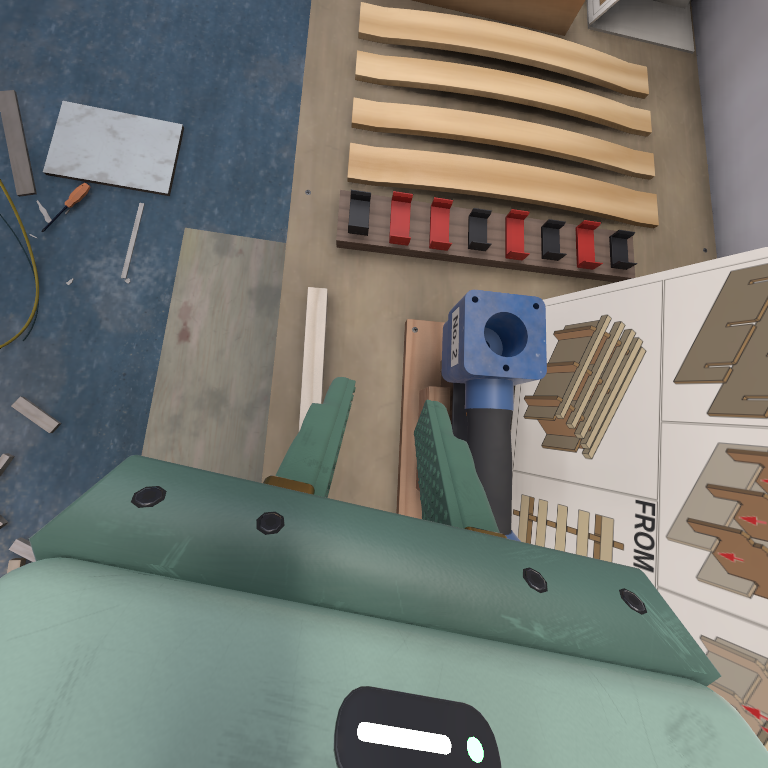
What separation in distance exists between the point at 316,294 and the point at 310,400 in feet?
0.398

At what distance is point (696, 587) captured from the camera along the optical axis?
0.236 m

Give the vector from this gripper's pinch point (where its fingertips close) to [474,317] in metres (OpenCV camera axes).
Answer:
(0.067, -0.061, 0.083)

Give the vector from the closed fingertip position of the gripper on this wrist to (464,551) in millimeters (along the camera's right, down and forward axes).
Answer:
(15, 21, -92)

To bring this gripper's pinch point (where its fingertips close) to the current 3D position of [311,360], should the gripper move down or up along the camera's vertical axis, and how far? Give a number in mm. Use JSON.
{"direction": "up", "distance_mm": 37}

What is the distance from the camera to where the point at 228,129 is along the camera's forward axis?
49.42 inches

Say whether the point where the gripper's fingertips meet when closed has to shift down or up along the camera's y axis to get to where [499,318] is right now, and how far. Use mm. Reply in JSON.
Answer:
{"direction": "up", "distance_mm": 64}

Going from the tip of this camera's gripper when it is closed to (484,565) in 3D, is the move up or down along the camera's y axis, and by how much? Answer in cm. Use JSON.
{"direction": "down", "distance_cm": 2.3}

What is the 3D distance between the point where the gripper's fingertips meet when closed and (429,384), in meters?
0.219

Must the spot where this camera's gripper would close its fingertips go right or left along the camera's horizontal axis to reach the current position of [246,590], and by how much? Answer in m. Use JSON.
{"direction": "left", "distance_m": 0.021}

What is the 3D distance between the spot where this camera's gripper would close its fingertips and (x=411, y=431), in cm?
20.9

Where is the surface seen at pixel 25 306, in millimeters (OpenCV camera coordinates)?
(-1230, -266, 1071)

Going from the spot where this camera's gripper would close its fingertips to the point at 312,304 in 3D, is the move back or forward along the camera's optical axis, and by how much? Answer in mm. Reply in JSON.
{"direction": "forward", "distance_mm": 202}

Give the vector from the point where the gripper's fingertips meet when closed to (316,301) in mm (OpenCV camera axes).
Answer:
(-78, -105, 203)

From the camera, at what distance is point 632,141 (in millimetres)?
472

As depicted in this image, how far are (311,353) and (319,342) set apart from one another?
15mm

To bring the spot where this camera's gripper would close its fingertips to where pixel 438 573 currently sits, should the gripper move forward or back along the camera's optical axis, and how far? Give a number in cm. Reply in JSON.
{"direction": "back", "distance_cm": 9.7}

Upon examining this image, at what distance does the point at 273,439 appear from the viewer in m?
0.346

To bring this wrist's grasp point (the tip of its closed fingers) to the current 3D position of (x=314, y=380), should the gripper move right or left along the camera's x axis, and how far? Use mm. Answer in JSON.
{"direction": "left", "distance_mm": 77}
